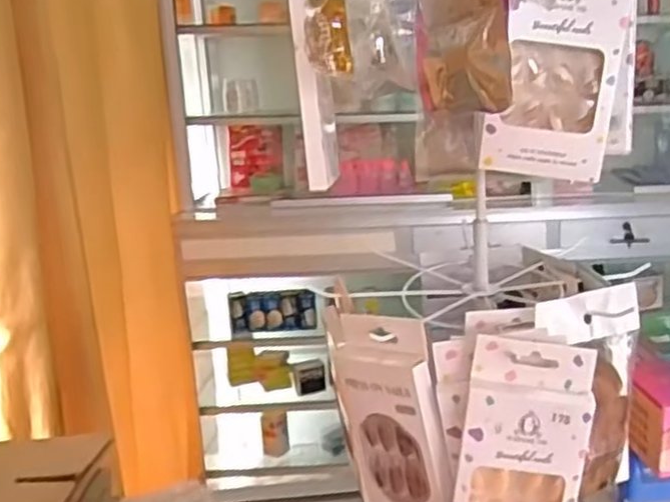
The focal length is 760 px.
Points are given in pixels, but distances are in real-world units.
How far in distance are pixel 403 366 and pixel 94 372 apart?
3.501 ft

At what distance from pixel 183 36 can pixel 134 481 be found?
1163 mm

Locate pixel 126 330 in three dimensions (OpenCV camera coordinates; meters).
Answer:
(-0.398, 0.156, 1.576)

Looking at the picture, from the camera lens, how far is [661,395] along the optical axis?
1.980 feet

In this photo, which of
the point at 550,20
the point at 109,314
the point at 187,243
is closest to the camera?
the point at 550,20

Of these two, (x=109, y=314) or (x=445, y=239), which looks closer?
(x=109, y=314)

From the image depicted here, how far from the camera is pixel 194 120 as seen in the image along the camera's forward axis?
2232 millimetres

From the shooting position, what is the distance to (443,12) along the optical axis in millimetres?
369

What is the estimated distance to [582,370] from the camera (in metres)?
0.401

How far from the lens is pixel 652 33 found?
196.4cm

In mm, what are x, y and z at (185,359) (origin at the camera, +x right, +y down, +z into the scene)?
(-331, 249, 1820)

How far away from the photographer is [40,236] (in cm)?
125.2

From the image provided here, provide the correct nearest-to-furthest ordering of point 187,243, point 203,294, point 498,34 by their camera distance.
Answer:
point 498,34
point 187,243
point 203,294

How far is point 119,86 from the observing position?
1.581m

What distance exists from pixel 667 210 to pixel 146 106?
1259mm

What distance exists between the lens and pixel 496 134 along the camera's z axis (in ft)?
1.349

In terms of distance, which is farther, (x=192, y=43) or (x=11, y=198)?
(x=192, y=43)

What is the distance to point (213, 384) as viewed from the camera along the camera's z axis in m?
2.229

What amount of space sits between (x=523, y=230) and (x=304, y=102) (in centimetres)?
141.6

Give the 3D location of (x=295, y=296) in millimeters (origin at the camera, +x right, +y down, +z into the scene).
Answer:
(-90, 116, 1972)

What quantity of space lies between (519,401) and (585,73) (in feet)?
0.596

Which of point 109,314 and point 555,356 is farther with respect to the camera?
point 109,314

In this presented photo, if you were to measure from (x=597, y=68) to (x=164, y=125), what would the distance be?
5.245ft
